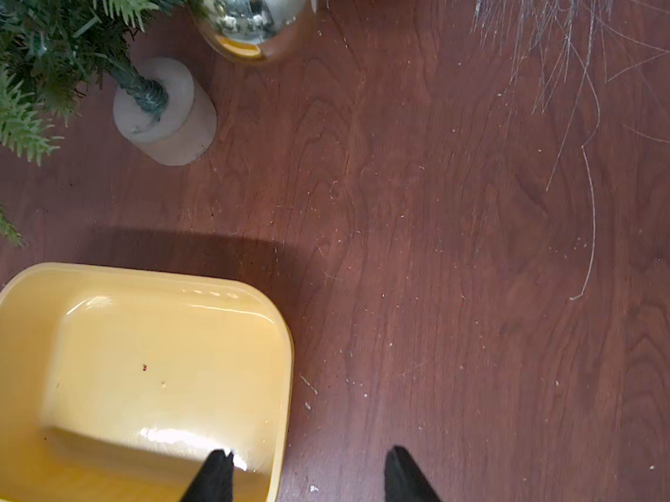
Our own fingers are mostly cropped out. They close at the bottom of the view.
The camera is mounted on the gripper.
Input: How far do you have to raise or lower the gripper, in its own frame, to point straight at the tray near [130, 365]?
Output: Down: 15.4 cm
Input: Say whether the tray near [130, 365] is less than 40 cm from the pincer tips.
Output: Yep
